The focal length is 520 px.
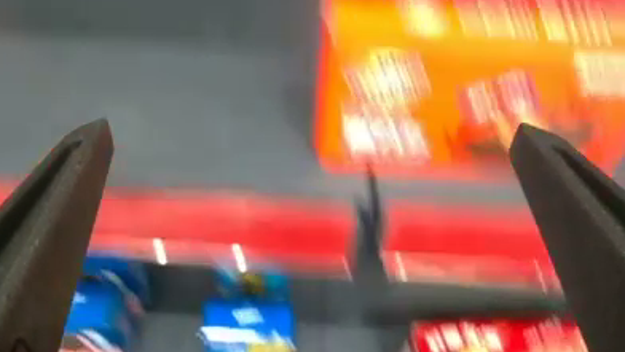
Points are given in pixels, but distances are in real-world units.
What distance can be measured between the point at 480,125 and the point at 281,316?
30.3 cm

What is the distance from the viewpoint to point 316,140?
1.174 feet

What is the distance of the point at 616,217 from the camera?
0.098 m

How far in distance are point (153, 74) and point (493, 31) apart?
0.779 feet

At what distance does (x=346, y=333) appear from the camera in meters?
0.647

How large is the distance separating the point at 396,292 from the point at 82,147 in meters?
0.616

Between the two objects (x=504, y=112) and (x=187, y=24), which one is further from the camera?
(x=187, y=24)

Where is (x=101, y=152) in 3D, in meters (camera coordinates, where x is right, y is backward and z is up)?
(-0.046, -0.111, 0.005)

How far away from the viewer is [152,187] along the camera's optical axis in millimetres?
321

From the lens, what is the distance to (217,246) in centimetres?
34.0

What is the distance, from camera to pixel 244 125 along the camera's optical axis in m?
0.361

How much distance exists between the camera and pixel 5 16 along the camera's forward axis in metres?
0.408

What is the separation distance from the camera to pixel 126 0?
43.3 centimetres

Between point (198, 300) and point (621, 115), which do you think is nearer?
point (621, 115)

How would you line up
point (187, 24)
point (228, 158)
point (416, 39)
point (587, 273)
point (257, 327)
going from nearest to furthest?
point (587, 273) < point (416, 39) < point (228, 158) < point (187, 24) < point (257, 327)

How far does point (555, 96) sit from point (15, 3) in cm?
41.4

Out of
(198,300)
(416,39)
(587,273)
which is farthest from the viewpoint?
(198,300)

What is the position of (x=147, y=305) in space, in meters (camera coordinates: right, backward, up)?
(-0.203, -0.639, -0.159)

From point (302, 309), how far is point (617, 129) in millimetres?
447

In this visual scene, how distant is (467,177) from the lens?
355 mm

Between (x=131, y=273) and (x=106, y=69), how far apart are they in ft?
0.930

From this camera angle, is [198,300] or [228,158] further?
[198,300]

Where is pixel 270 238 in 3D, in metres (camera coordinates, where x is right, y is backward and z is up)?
(-0.028, -0.340, -0.040)
